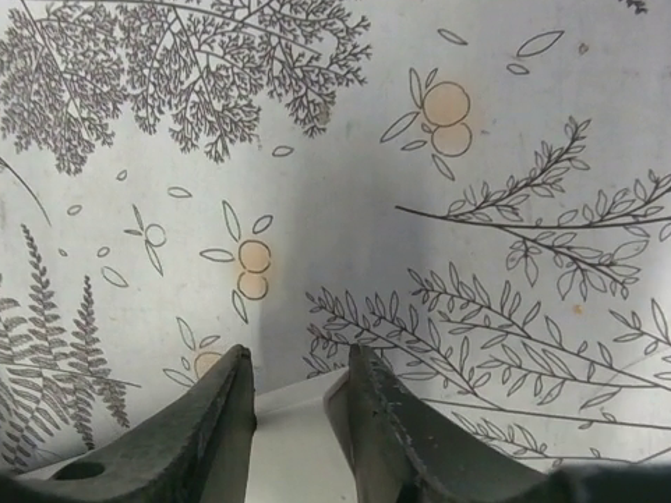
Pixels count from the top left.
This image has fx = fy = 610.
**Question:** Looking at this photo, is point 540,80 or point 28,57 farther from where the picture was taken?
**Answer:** point 28,57

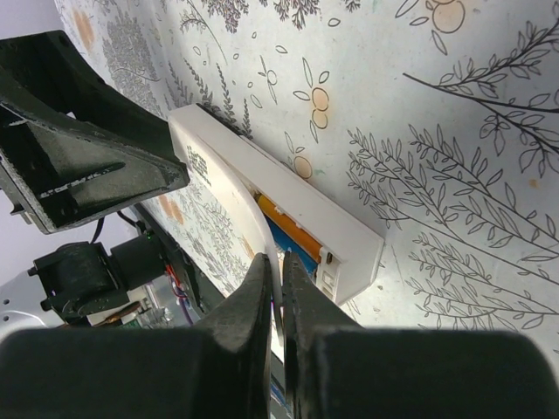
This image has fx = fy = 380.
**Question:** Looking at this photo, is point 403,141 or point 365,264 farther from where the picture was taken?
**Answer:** point 365,264

